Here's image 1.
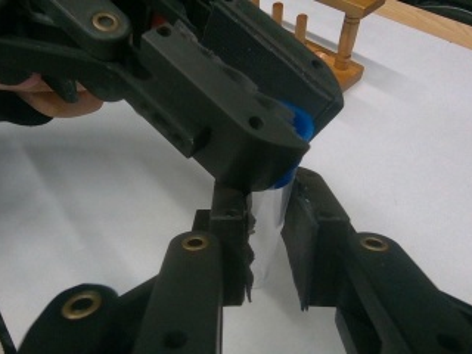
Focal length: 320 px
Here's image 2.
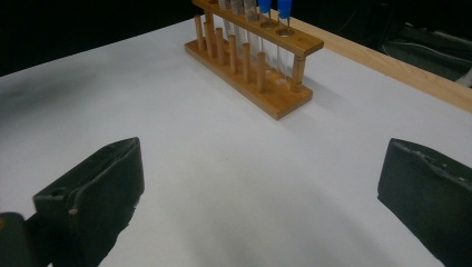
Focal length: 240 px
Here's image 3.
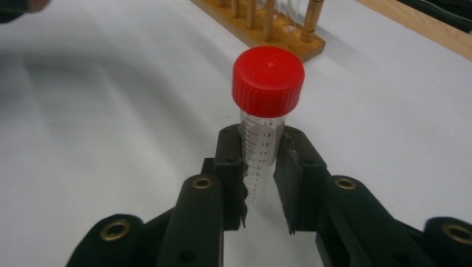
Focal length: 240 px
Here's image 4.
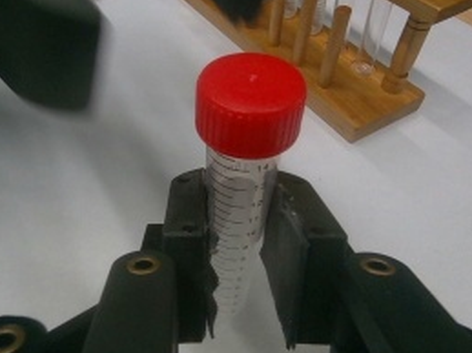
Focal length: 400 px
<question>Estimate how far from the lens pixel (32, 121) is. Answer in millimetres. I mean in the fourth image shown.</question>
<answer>About 269 mm.</answer>
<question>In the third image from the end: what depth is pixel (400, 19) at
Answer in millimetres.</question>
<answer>The depth is 1566 mm.</answer>
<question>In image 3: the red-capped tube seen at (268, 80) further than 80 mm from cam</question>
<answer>no</answer>
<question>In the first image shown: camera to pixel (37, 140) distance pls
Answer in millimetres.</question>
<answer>297 mm.</answer>
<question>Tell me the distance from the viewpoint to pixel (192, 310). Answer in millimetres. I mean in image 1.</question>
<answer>Maybe 52 mm.</answer>
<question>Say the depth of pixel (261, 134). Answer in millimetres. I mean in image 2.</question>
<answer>About 296 mm.</answer>
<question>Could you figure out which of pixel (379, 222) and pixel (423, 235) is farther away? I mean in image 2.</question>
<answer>Pixel (379, 222), it's more distant.</answer>
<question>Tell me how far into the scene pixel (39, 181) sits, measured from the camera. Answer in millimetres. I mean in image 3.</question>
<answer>197 mm.</answer>
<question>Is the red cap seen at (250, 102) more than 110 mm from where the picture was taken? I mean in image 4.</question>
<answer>no</answer>
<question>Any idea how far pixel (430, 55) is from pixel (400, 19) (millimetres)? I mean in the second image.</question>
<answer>Straight line: 304 mm.</answer>
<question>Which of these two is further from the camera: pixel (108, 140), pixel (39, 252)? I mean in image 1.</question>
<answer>Pixel (108, 140) sits farther back.</answer>
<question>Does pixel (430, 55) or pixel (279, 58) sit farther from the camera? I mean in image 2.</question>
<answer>That's pixel (430, 55).</answer>
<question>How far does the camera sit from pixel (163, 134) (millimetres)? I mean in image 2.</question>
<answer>I'd say 301 mm.</answer>
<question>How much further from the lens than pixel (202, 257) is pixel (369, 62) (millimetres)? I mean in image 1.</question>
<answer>Around 290 mm deeper.</answer>
